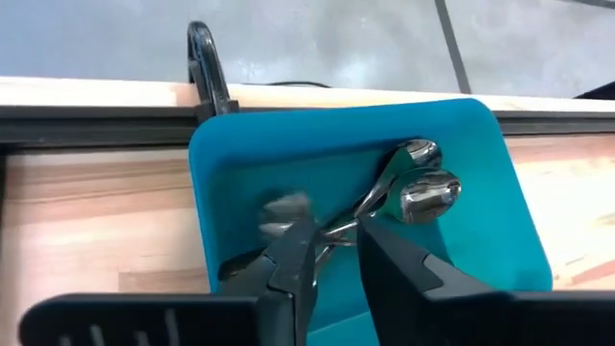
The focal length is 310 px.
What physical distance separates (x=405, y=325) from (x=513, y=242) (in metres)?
0.165

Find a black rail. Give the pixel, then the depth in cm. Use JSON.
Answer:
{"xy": [97, 126], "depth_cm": 16.8}

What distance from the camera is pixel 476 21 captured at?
5.872ft

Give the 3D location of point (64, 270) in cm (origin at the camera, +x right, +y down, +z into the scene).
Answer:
(-12.3, 4.8, 15.5)

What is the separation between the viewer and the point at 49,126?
0.160 meters

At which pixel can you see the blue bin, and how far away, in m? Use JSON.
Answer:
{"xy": [356, 183], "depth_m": 0.223}

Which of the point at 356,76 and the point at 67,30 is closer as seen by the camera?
the point at 67,30

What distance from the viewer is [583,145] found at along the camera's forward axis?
332 mm

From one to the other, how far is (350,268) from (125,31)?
1.250 m

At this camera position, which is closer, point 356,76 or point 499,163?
point 499,163

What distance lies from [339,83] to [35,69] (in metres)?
1.056

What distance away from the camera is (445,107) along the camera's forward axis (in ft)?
0.631

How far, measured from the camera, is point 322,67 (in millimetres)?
1323

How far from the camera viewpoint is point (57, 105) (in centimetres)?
16.1

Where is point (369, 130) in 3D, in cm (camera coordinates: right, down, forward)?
(3.8, -2.9, 19.8)

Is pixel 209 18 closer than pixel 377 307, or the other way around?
pixel 377 307

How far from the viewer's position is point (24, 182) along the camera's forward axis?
0.520 ft

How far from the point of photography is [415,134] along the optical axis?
0.228m

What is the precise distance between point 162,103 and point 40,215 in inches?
3.35
